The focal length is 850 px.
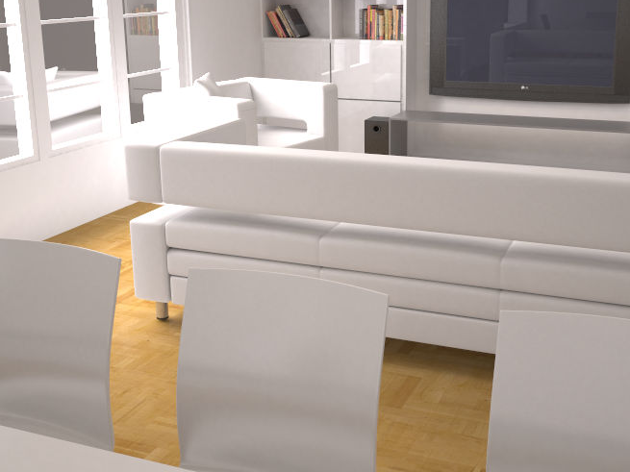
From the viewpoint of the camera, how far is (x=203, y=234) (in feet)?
12.2

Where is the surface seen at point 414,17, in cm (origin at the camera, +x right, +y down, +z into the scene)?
(84, -186, 714)

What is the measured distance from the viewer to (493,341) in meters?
3.30

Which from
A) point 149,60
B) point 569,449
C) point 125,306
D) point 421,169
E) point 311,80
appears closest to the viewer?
point 569,449

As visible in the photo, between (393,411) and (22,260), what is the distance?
1550mm

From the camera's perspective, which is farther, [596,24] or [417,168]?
[596,24]

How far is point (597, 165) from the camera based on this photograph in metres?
6.89

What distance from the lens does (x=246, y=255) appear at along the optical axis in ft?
12.0

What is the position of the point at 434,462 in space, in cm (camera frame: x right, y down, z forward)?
(39, 74, 284)

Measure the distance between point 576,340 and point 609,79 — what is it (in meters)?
5.53

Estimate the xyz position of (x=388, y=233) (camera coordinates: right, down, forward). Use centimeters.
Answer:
(30, -1, 351)

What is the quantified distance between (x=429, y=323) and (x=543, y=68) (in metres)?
4.07

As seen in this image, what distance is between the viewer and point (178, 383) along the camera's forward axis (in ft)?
6.34

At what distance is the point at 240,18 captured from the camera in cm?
717

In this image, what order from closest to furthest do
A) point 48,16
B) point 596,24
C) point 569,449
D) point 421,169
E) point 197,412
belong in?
1. point 569,449
2. point 197,412
3. point 421,169
4. point 48,16
5. point 596,24

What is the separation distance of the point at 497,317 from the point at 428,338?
0.99ft

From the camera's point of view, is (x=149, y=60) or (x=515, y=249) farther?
(x=149, y=60)

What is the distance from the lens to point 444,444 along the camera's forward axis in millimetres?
2944

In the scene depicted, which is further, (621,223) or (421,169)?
(421,169)

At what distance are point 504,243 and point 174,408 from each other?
1.41 m

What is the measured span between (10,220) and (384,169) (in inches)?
105

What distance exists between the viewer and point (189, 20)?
21.0ft

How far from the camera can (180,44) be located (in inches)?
252
